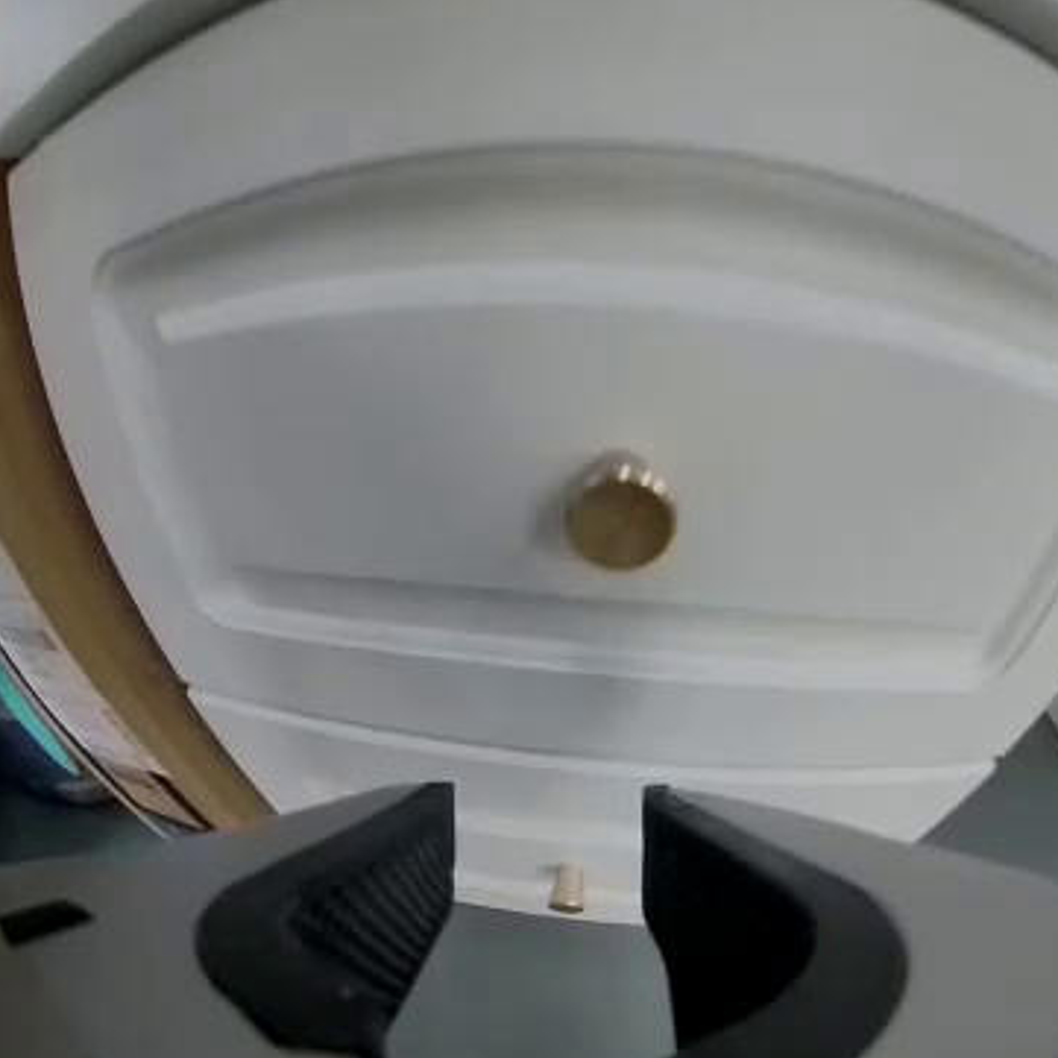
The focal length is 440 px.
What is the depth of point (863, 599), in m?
0.10
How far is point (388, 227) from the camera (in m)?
0.07
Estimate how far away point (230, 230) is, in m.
0.07
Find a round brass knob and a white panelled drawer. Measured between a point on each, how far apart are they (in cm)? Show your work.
Round brass knob: pixel (622, 520), depth ≈ 7.2 cm
White panelled drawer: pixel (830, 420), depth ≈ 7.8 cm
Difference in the image plane ≈ 5.0 cm
Depth difference = 7.8 − 7.2 = 0.6 cm
Total distance = √(difference in the image plane² + depth difference²) = √(5.0² + 0.6²) = 5.0 cm
